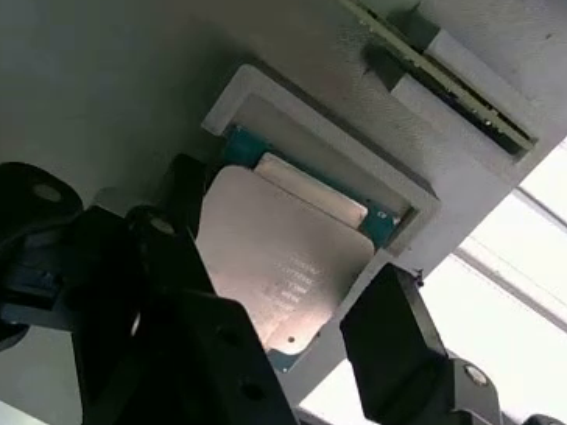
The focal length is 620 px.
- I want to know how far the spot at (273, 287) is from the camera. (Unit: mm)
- 148 millimetres.
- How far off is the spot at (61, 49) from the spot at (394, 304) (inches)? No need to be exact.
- 4 inches.
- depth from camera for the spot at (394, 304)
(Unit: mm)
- 140 millimetres.
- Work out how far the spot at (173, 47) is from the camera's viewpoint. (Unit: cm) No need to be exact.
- 14 centimetres.
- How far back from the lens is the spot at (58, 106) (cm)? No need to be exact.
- 15 centimetres.
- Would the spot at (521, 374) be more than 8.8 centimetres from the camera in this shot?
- Yes.
